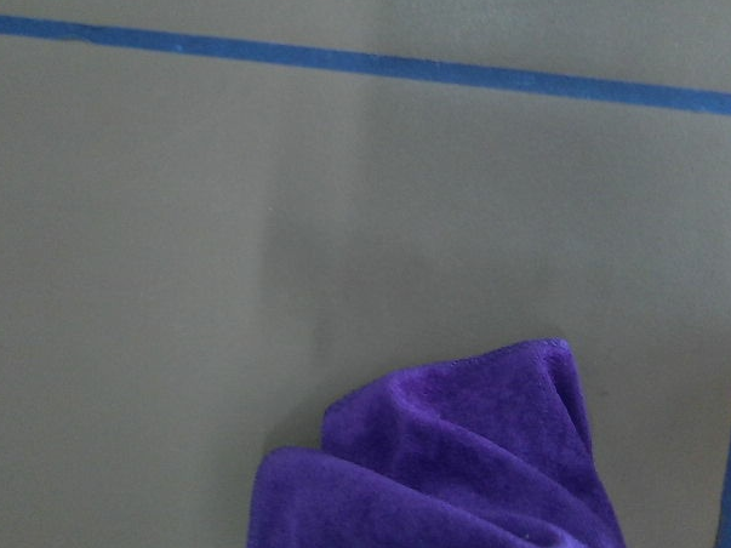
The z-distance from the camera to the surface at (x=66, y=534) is 27.9cm.
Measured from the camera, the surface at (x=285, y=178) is 26.9cm away.
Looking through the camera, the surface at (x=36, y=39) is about 28.3cm away.
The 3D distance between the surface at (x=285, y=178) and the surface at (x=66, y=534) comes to 20.6cm.
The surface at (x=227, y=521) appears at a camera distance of 27.0cm.
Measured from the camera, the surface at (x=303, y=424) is 26.6cm away.
